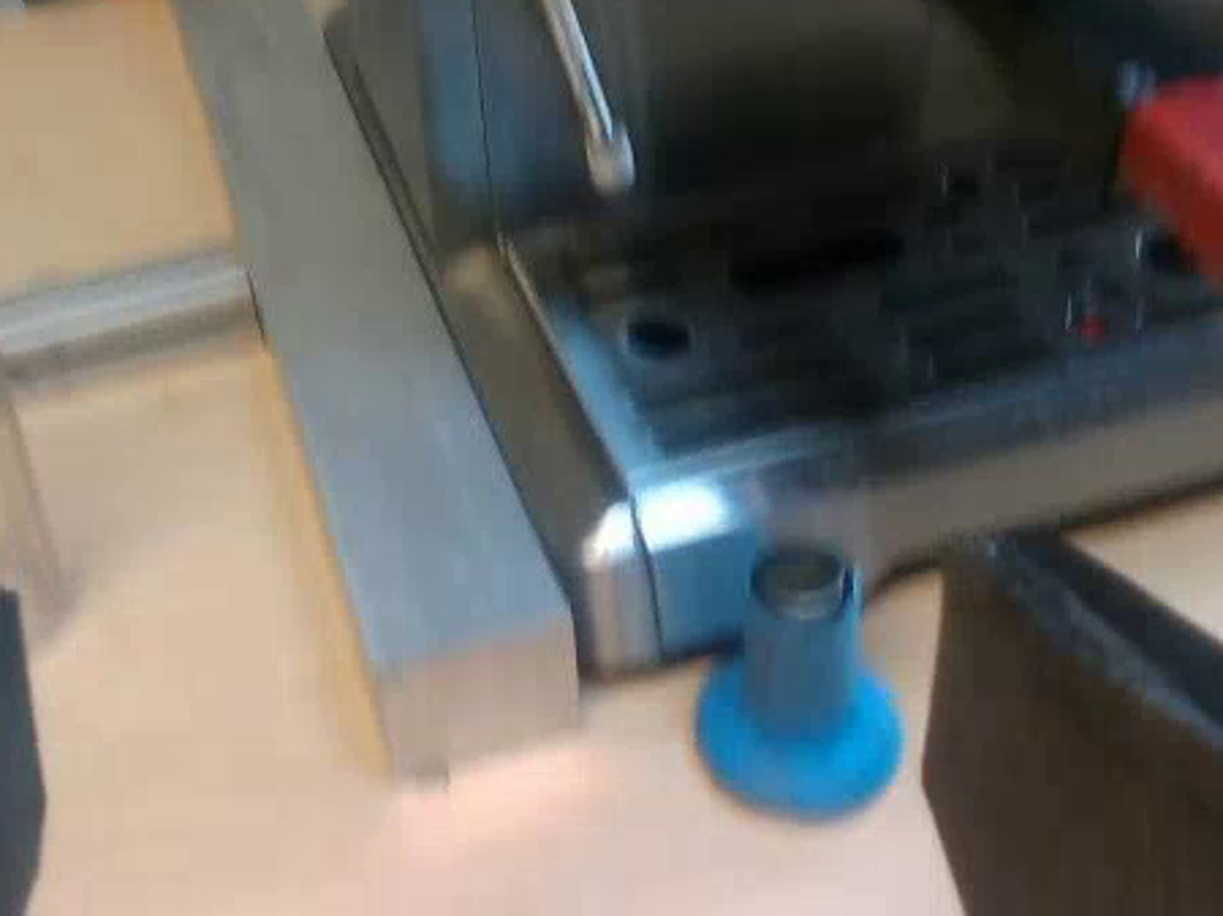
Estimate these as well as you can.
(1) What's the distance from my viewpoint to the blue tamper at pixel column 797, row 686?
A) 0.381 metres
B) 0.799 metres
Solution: A
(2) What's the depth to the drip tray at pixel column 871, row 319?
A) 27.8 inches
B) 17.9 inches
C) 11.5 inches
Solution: B
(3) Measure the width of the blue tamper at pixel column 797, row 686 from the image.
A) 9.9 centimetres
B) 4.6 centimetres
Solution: B
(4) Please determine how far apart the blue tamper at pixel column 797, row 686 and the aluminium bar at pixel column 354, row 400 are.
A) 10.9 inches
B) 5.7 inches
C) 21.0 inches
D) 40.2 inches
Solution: B
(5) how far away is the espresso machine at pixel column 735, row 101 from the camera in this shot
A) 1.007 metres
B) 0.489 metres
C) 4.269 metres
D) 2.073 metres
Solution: B
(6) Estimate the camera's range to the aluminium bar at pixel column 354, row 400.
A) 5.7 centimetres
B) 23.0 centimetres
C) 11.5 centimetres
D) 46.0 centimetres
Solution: D
